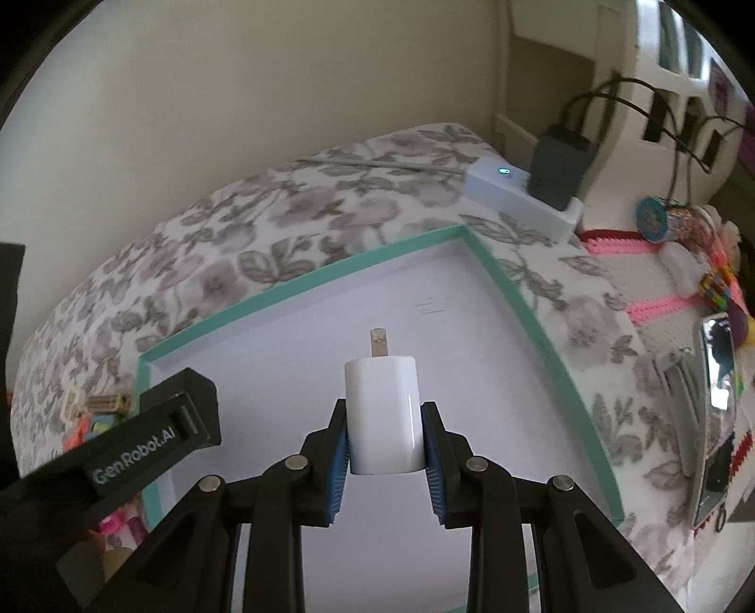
If the white charger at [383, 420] stays put, does the white tray at [273, 362] need a nudge closer to the camera or farther from the camera to meet it? Closer.
is the white charger more than 2.4 inches across
Return a boolean. False
